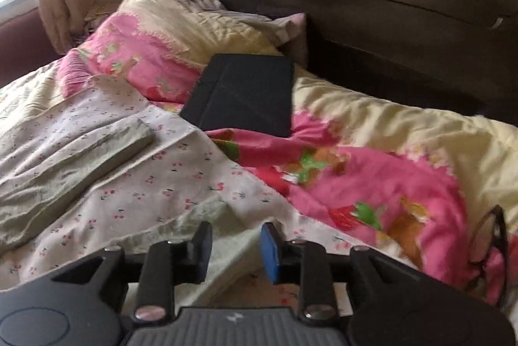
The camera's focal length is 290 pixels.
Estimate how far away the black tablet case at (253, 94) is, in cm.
46.0
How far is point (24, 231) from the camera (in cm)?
27.4
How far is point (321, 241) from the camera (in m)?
0.229
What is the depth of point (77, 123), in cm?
47.1
